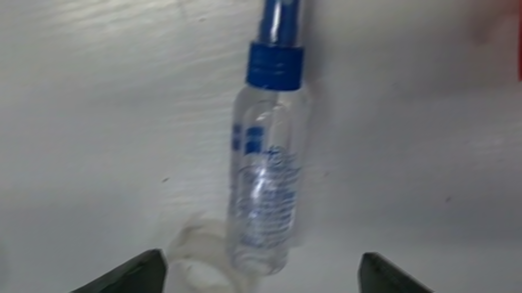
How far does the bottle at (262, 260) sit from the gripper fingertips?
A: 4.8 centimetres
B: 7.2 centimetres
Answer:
B
